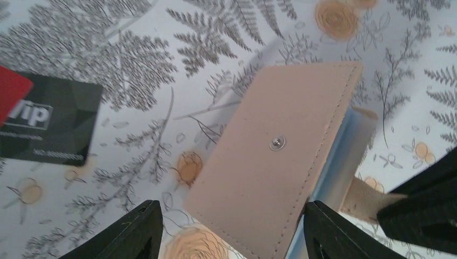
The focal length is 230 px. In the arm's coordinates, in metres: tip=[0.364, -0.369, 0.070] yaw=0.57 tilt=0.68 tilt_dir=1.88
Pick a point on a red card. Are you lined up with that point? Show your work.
Red card: pixel (16, 86)
Going straight down, the gripper lands at: (227, 208)
Offset right in the picture ≈ -0.125 m
Offset up in the picture ≈ 0.072 m
Picture right, in the arm's axes = (cos(yaw), sin(yaw)) = (cos(0.57), sin(0.57)) = (0.842, 0.540)
Picture up, in the arm's axes = (-sin(yaw), cos(yaw)) = (-0.540, 0.842)
Move = offset right × picture right + offset up × picture up = -0.125 × (0.842, 0.540) + 0.072 × (-0.540, 0.842) = (-0.144, -0.007) m
New position = tip + move = (0.364, -0.369) + (-0.144, -0.007) = (0.220, -0.376) m
Distance to move = √((-0.144)² + (-0.007)²) = 0.144 m
Lined up (within 0.02 m)? 0.144 ≥ 0.02, so no
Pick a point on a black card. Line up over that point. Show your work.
Black card: pixel (46, 129)
Going straight down, the gripper lands at: (227, 208)
Offset right in the picture ≈ -0.105 m
Offset up in the picture ≈ 0.045 m
Picture right, in the arm's axes = (cos(yaw), sin(yaw)) = (cos(0.57), sin(0.57)) = (0.842, 0.540)
Picture up, in the arm's axes = (-sin(yaw), cos(yaw)) = (-0.540, 0.842)
Move = offset right × picture right + offset up × picture up = -0.105 × (0.842, 0.540) + 0.045 × (-0.540, 0.842) = (-0.113, -0.019) m
New position = tip + move = (0.364, -0.369) + (-0.113, -0.019) = (0.251, -0.388) m
Distance to move = √((-0.113)² + (-0.019)²) = 0.115 m
Already lined up (within 0.02 m)? 0.115 ≥ 0.02, so no
